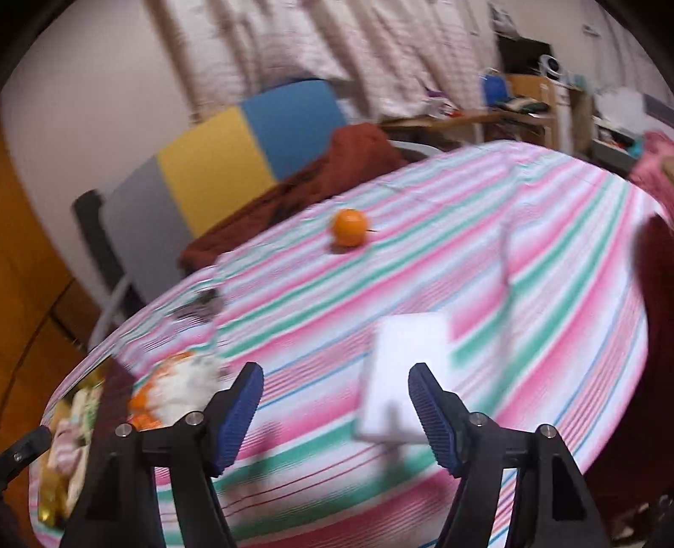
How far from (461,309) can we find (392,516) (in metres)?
0.172

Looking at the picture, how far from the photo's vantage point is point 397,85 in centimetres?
97.7

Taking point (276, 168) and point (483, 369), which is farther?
point (276, 168)

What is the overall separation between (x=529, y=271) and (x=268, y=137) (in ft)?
3.141

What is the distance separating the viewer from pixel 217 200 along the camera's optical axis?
35.00 inches

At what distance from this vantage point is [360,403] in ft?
0.556

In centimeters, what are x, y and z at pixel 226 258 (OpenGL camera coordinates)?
(-20.7, 3.2, -46.0)

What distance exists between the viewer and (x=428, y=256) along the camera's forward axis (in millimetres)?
283

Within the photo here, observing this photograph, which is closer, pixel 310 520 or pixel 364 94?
pixel 310 520

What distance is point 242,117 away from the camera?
0.835 meters

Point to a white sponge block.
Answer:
(404,377)

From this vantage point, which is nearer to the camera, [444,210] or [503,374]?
[503,374]

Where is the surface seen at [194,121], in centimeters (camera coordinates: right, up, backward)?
(-64.8, 72.3, -93.0)

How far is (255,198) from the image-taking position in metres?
0.930

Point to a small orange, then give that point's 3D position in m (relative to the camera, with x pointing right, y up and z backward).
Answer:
(350,227), at (0.017, 0.059, -0.327)

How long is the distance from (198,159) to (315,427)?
1000 mm

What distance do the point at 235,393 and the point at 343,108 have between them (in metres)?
1.176

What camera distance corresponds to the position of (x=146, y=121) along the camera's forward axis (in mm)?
818

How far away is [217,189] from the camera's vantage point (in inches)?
34.57
